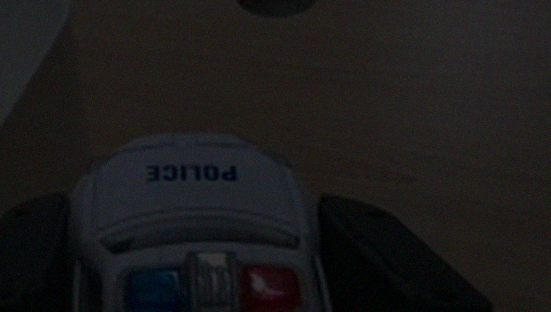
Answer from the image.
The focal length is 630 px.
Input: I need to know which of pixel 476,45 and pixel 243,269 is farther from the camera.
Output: Seen from the camera, of pixel 476,45 and pixel 243,269 the further one is pixel 476,45.
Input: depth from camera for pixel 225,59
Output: The z-distance from the camera to pixel 225,59 is 37 cm.
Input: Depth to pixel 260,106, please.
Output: Pixel 260,106 has a depth from the camera of 34 cm.
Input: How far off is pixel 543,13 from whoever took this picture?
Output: The z-distance from the camera to pixel 543,13 is 40 cm.
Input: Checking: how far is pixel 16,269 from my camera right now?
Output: Pixel 16,269 is at a depth of 7 cm.
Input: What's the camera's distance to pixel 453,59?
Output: From the lens, pixel 453,59 is about 37 cm away.
